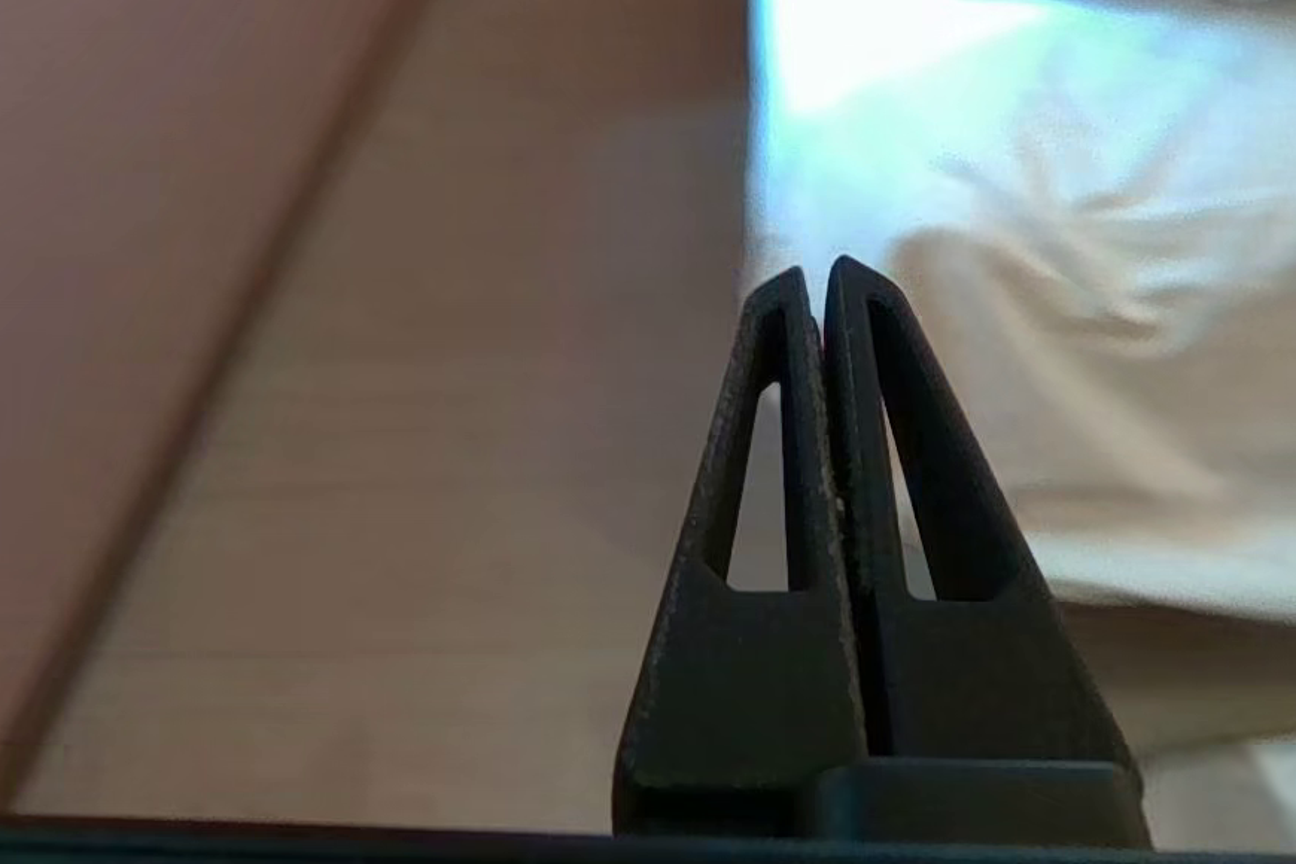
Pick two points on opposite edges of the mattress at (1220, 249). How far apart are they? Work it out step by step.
Real size ≈ 33.4 cm
Endpoints: (1170, 603), (1255, 5)
Size in pixels = √((1255 − 1170)² + (603 − 5)²) = 604 px
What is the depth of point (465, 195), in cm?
141.2
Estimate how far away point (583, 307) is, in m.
1.230
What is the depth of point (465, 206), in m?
1.394
